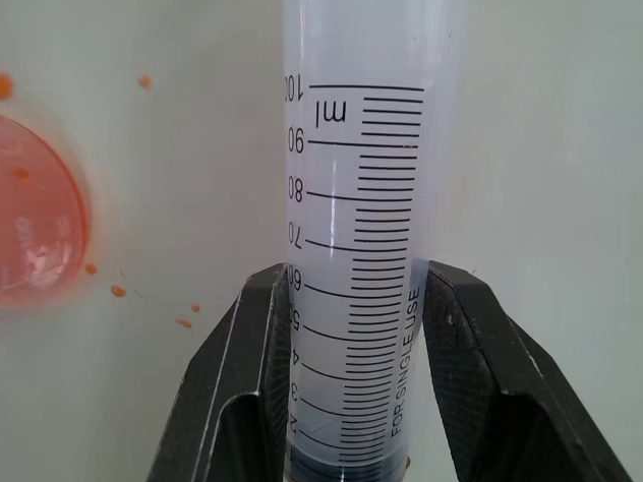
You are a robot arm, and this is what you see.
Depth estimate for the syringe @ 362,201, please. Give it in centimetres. Looks like 7.9 cm.
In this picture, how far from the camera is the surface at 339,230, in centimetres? 8.2 cm or so.
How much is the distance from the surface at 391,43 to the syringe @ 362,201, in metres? ~0.029 m
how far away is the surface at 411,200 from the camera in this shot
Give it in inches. It's roughly 3.2 in from the lens.
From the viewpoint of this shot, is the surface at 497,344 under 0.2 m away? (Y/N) Y
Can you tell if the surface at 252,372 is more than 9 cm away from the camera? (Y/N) N
